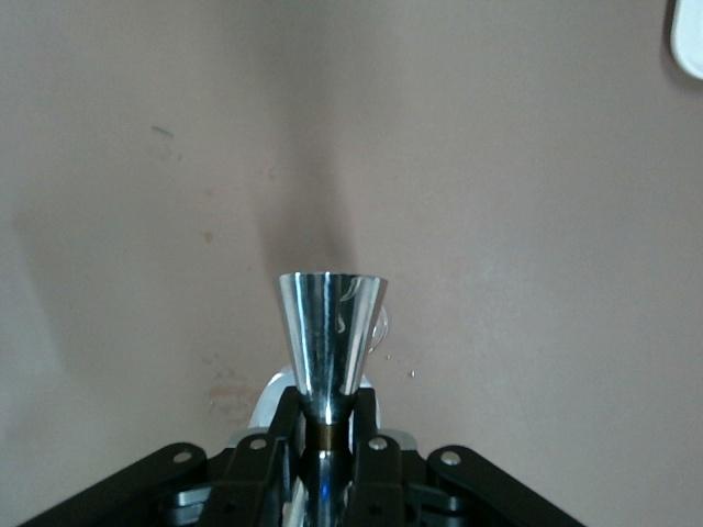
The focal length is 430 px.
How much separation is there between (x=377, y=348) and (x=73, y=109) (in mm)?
338

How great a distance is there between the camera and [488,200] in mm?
341

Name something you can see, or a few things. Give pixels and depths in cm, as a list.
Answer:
- jigger (331, 335): 13.9 cm

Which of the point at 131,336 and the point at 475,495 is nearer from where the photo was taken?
the point at 475,495

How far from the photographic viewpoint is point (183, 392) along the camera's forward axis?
1.446 feet

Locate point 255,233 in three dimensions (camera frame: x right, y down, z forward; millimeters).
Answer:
(-88, -31, 375)

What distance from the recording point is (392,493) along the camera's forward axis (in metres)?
0.090

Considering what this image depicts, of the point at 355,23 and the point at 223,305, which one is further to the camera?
the point at 223,305

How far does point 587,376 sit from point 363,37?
34.2 cm

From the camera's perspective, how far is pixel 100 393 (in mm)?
456

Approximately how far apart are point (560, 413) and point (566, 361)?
0.055 m

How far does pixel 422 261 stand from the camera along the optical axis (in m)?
0.365

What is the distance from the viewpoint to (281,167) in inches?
13.91

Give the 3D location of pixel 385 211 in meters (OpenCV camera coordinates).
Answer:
(0.025, -0.047, 0.355)

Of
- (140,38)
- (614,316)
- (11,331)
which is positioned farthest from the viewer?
(11,331)

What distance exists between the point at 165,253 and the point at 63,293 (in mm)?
125

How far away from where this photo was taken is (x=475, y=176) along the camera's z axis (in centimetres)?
33.6

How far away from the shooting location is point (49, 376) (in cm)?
45.7
